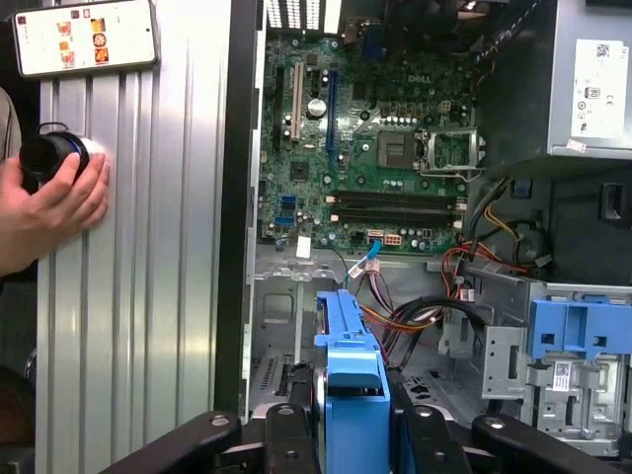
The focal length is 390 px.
Prompt: Check: the surface at <581, 347> nearer than 200 mm to camera? True or false?
Response: False.

Prompt: How far from the camera would you say the surface at <185, 160> is?
Response: I'd estimate 469 mm.

Prompt: Where along the depth axis is the surface at <176, 218>, counting from the camera?
Response: 472 mm from the camera.

Prompt: Taking depth into account, what's the distance between the surface at <559, 76> and the surface at <176, 218>?
Response: approx 413 mm

Prompt: Say which is nearer to the lens: the surface at <559, 76> or the surface at <395, 188>.
Response: the surface at <559, 76>

